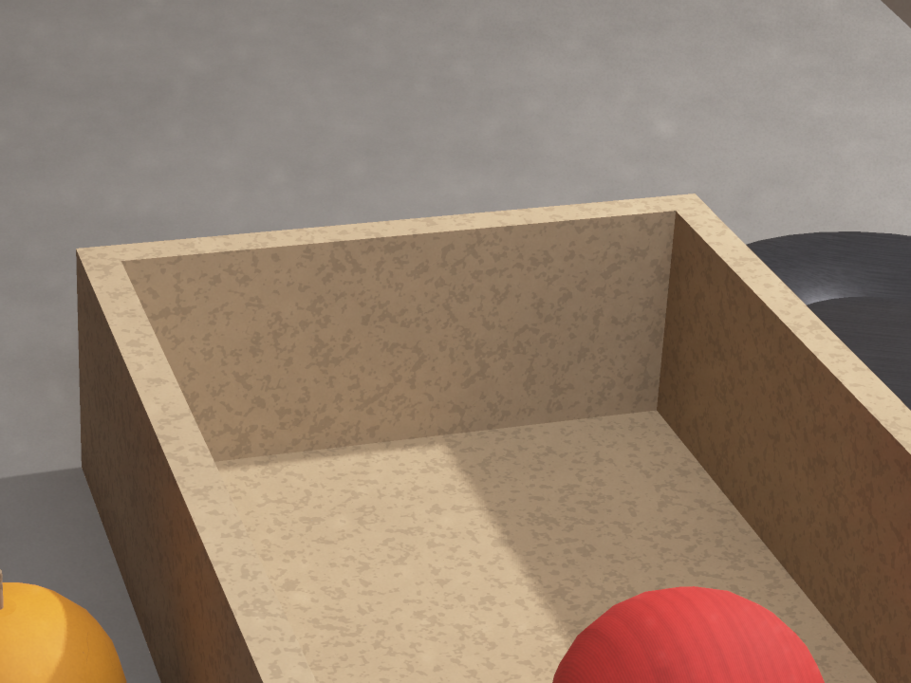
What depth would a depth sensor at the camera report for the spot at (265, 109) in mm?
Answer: 1036
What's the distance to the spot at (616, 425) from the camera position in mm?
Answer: 796
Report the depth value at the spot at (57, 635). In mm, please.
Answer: 586
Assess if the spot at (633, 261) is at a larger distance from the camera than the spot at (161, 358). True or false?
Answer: True.
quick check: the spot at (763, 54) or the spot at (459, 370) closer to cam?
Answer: spot at (459, 370)
